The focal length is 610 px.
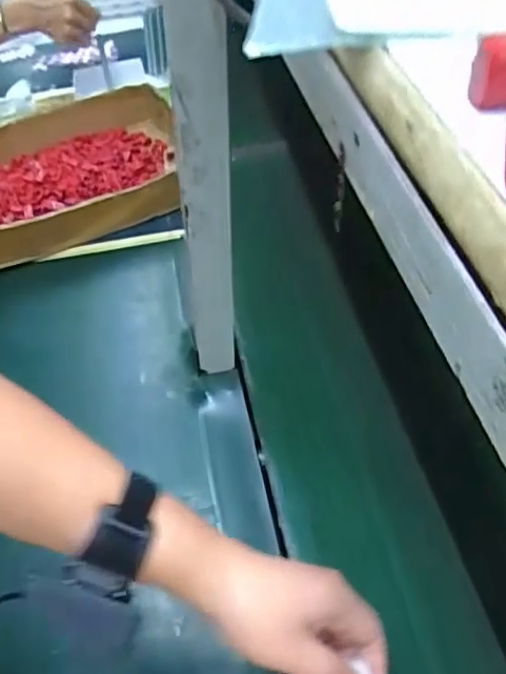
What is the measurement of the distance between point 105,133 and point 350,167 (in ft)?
2.79

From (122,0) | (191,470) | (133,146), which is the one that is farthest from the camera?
(122,0)

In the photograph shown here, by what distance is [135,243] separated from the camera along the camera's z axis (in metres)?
0.85

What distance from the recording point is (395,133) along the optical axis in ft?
0.58

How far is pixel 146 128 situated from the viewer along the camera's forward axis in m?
1.00

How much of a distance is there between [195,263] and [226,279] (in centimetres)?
3.5

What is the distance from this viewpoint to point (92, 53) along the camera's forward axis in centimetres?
126.1

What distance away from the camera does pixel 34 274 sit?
2.716 ft

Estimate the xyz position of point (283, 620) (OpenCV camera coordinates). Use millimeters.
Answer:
(17, 162, 341)

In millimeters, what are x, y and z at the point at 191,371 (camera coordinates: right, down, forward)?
(-70, 40, 688)

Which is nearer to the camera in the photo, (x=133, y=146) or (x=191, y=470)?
(x=191, y=470)

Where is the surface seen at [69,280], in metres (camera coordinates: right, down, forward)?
(-0.249, -0.076, 0.821)

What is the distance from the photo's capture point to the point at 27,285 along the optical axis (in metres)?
0.82

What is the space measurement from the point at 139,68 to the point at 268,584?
1023 millimetres

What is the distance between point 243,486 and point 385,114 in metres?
0.56

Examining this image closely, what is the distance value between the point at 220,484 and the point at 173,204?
41.2cm

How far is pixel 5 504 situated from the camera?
1.117 feet

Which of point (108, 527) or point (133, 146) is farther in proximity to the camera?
point (133, 146)

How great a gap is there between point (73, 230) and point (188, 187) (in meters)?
0.37

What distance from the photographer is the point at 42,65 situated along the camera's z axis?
1229 millimetres

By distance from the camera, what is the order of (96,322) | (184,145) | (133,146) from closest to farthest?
(184,145)
(96,322)
(133,146)

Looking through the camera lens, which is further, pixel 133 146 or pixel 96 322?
pixel 133 146

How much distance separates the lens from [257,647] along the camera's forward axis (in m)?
0.34
